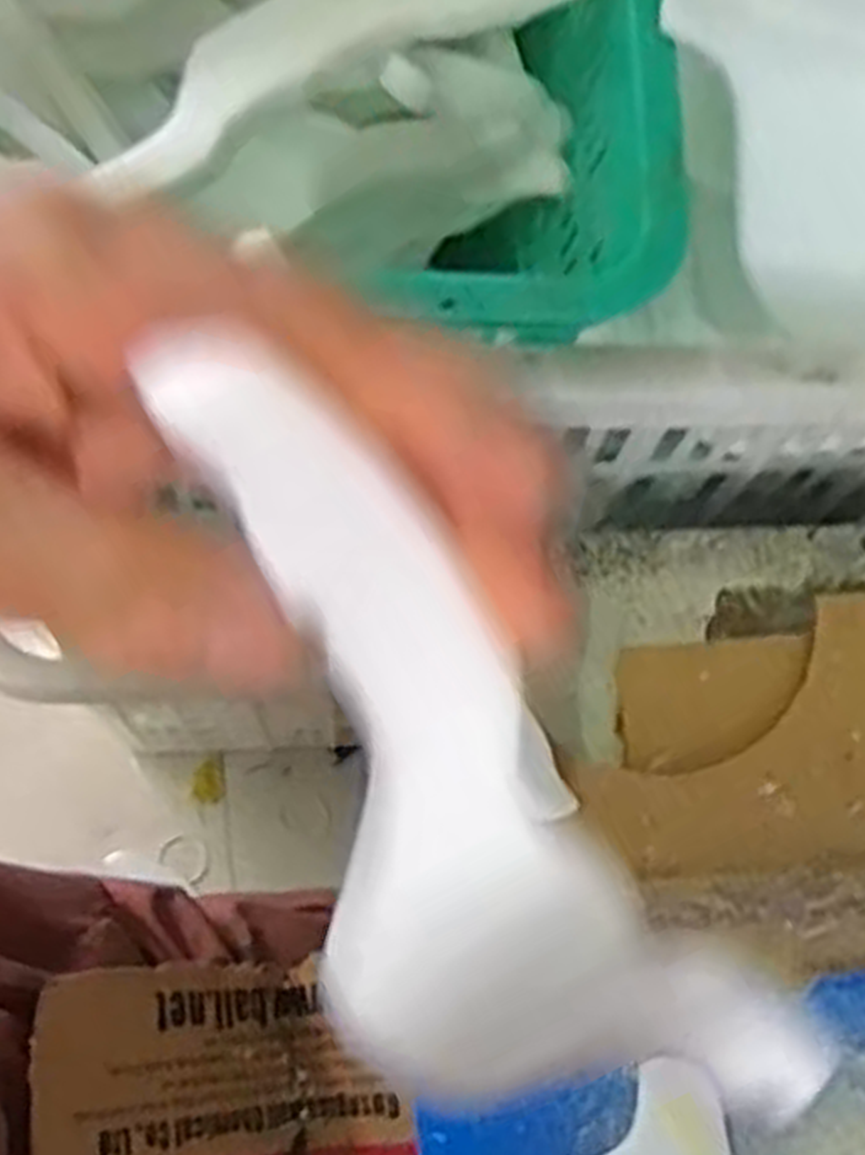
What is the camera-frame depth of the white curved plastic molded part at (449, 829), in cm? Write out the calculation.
Edge pixels: (167, 330), (782, 1127)
Physical size across the view ≈ 19.3 cm
Size in pixels = √((782 − 167)² + (1127 − 330)²) = 1007 px
Focal length ≈ 1220 px
Distance from the camera = focal length × physical size / size in pixels = 1220 × 19.3 / 1007 = 23.4 cm
